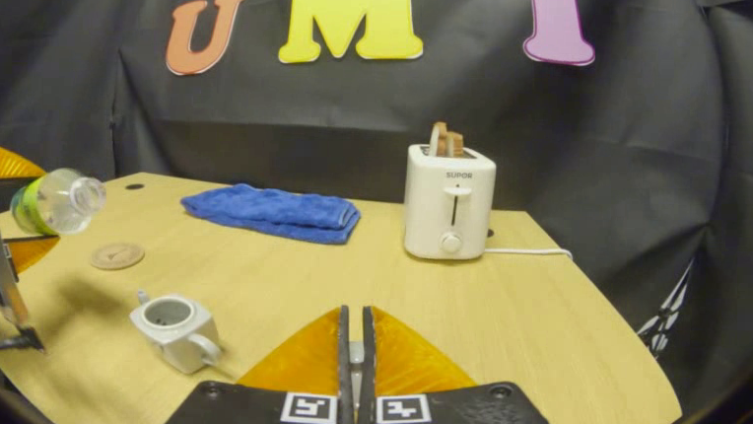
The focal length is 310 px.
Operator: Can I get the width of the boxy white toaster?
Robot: 12.3 cm
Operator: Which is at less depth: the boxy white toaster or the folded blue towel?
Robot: the boxy white toaster
